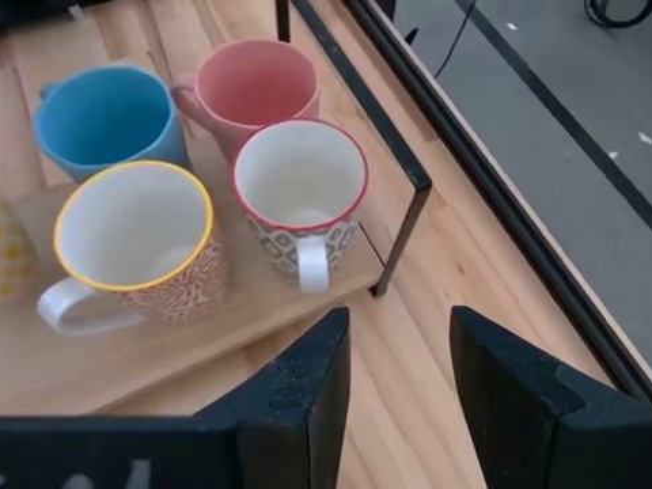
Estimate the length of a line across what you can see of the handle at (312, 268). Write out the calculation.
Physical size ≈ 3.4 cm
Edge pixels: (310, 236), (315, 292)
Apparent size = √((315 - 310)² + (292 - 236)²) = 56 px
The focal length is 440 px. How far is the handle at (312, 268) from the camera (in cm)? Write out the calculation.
Distance = focal length × physical size / apparent size = 440 × 3.4 / 56 = 26.7 cm
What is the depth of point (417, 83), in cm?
51.5
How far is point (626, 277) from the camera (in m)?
1.415
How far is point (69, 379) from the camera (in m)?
0.313
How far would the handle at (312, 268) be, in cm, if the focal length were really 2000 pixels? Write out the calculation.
Distance = focal length × physical size / apparent size = 2000 × 3.4 / 56 = 121.4 cm
